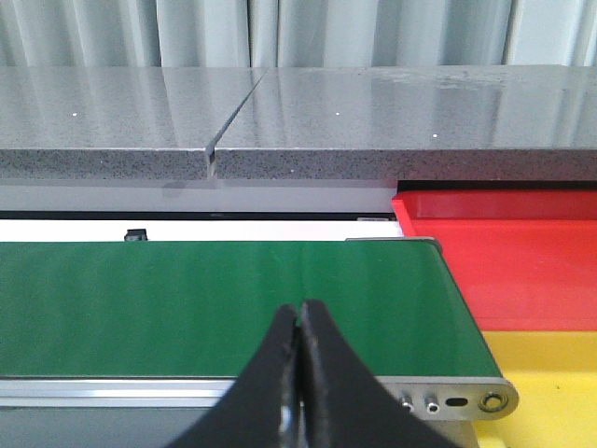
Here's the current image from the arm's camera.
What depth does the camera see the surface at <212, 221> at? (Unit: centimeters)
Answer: About 57.2 cm.
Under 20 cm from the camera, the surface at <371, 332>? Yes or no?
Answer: No.
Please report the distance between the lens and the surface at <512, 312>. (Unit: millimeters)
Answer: About 399 mm.
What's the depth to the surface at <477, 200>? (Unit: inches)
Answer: About 21.5 in.
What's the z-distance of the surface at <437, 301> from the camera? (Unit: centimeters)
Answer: About 30.9 cm.
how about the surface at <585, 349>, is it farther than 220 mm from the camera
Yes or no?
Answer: Yes.
